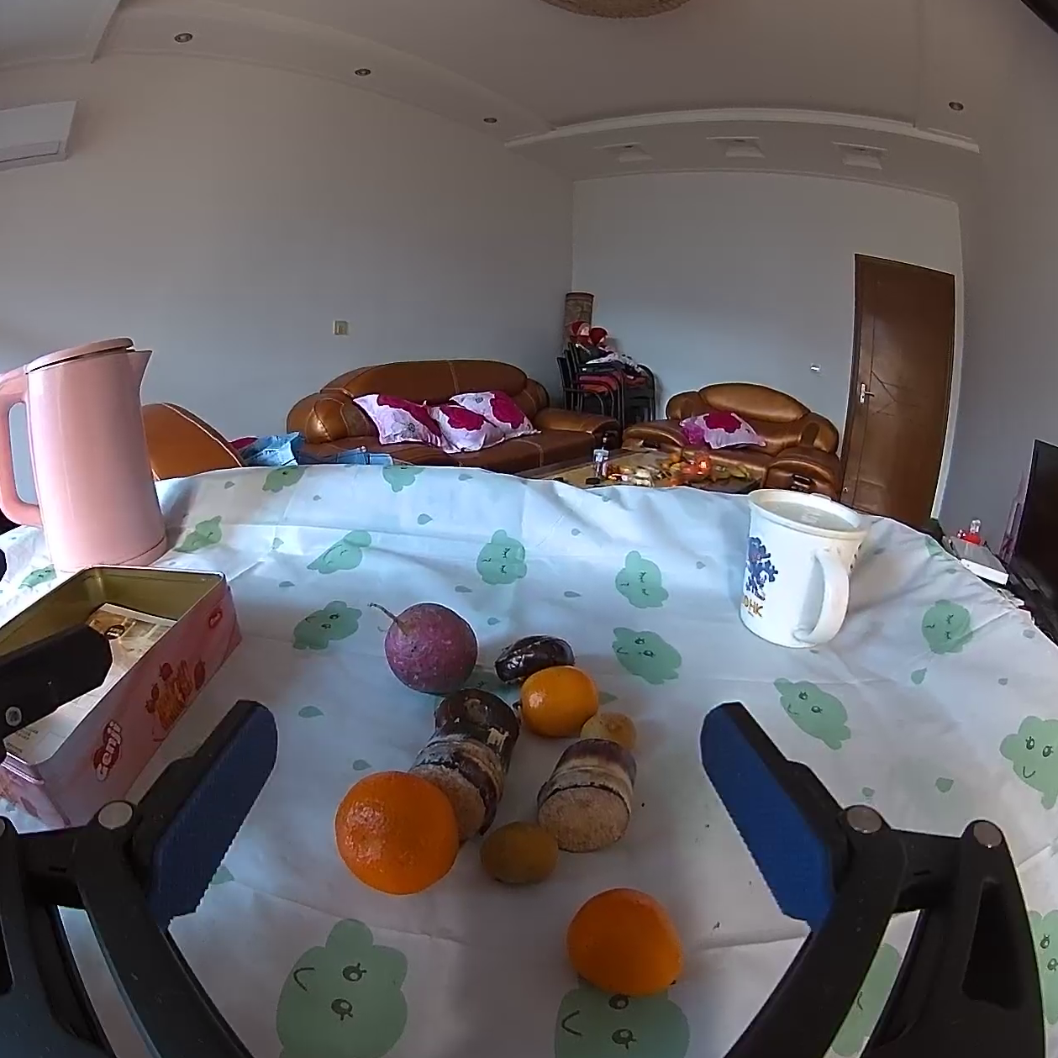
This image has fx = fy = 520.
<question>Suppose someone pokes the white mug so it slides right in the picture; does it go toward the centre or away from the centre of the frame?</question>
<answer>Away from the centre.</answer>
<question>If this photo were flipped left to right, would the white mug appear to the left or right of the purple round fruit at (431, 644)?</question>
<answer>Left.</answer>
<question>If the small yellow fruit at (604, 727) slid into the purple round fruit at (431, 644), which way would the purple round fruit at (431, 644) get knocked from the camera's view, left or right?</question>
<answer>Left.</answer>
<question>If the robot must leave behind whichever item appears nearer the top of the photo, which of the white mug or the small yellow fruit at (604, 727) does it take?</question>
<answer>The small yellow fruit.</answer>
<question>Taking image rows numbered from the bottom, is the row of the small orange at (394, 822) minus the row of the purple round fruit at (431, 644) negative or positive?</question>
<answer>Negative.</answer>
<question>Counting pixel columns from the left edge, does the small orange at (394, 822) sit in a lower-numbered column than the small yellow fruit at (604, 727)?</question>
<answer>Yes.</answer>
